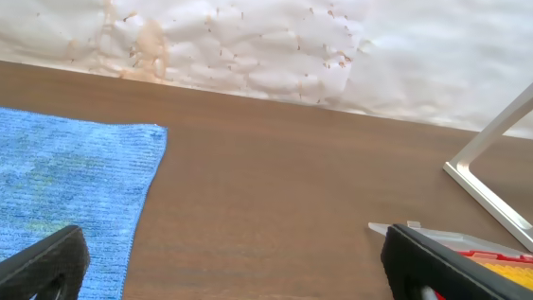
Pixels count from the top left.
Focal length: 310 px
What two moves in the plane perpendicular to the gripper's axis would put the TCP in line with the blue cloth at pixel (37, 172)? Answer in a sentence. In the tool frame, pointing the fingers straight at the blue cloth at pixel (37, 172) calls for a shift of 8.9in to the left and 4.7in down.
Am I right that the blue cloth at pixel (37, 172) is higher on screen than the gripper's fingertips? Yes.
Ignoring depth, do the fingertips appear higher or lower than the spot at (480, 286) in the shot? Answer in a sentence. The fingertips are higher in the shot.
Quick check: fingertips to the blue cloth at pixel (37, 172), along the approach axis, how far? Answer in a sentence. Along where the gripper points, the separation between its tips and the blue cloth is 7.8in.
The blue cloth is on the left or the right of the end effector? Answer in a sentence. To bring the tool in line with the blue cloth, nudge it left.
